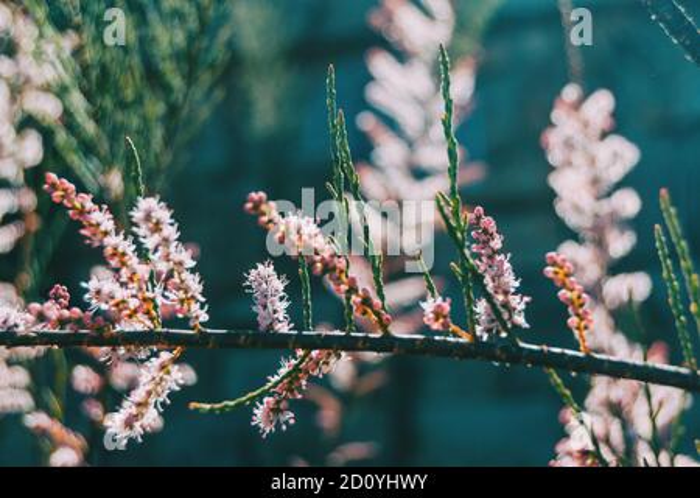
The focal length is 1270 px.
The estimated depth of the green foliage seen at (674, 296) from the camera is 0.31 m.
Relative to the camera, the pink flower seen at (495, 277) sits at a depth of 0.32 m.
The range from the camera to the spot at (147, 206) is 0.31 m.
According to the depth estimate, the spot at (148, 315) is 0.31 m from the camera.
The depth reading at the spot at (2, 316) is 0.30 m.
